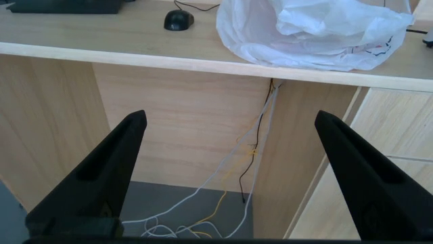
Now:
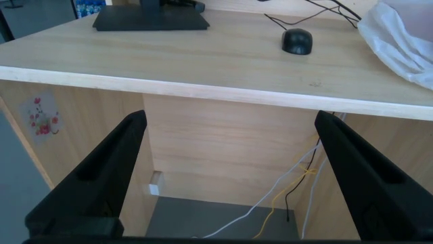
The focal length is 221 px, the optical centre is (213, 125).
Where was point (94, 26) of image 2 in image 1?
[8, 8]
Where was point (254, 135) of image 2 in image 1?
[201, 118]
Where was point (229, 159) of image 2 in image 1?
[183, 142]
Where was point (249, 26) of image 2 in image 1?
[160, 13]
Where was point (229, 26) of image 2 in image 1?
[141, 13]
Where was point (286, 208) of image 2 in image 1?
[240, 191]
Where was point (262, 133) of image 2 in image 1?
[208, 117]
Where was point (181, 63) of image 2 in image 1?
[54, 35]
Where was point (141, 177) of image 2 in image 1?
hidden
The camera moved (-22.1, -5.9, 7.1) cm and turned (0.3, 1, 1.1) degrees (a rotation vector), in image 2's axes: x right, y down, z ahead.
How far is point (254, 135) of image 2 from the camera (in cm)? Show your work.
In image 1: (201, 118)
Lens distortion: small
With the camera's turn undone = (201, 118) rotated by (-0.3, -1, -1.1) degrees = (197, 119)
Disparity in x = 197 − 254 = -57 px
Pixels from centre = 197 − 213 = -16 px
Depth = (focal length × move right − pixels from centre × move ahead) ÷ disparity = (221 × (-22.1) − (-16) × 7.1) ÷ (-57) = (-4884.1 − (-113.6)) ÷ (-57) = -4770.5 ÷ (-57) = 83.7 cm
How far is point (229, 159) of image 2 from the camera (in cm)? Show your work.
In image 1: (183, 142)
Lens distortion: small
With the camera's turn undone = (183, 142) rotated by (-0.3, -1, -1.1) degrees = (179, 144)
Disparity in x = 179 − 229 = -50 px
Pixels from centre = 179 − 213 = -34 px
Depth = (focal length × move right − pixels from centre × move ahead) ÷ disparity = (221 × (-22.1) − (-34) × 7.1) ÷ (-50) = (-4884.1 − (-241.4)) ÷ (-50) = -4642.7 ÷ (-50) = 92.9 cm
